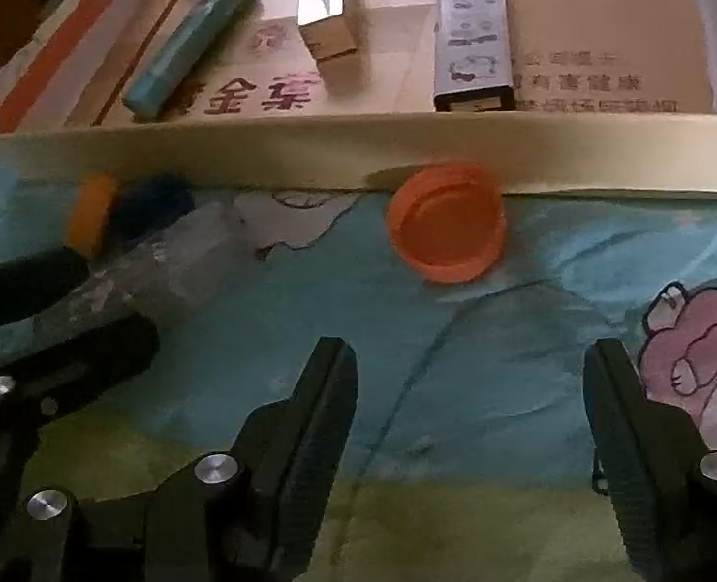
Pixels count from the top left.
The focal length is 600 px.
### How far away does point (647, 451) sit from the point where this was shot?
About 8.0 centimeters from the camera.

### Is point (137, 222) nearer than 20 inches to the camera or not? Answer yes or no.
yes

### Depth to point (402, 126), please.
Approximately 14.7 centimeters.

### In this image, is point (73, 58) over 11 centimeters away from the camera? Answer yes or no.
yes

